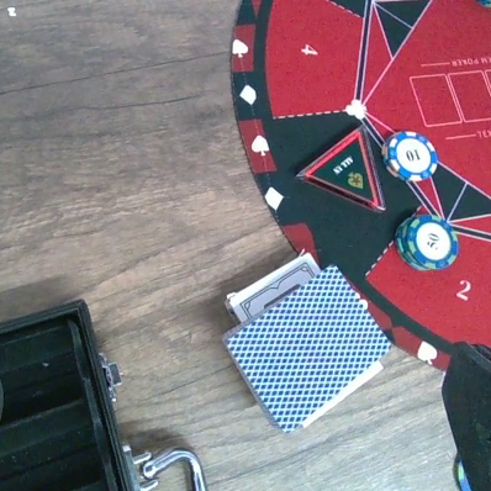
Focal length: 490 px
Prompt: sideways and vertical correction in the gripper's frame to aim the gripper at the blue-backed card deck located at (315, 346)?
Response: 5.7 cm right and 13.1 cm down

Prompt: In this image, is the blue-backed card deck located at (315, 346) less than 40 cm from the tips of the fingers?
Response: yep

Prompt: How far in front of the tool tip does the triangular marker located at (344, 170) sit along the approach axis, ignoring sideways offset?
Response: roughly 26.7 cm

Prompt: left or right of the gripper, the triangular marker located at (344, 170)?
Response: right

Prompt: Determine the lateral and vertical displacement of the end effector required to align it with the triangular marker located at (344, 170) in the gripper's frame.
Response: 9.3 cm right and 6.2 cm down

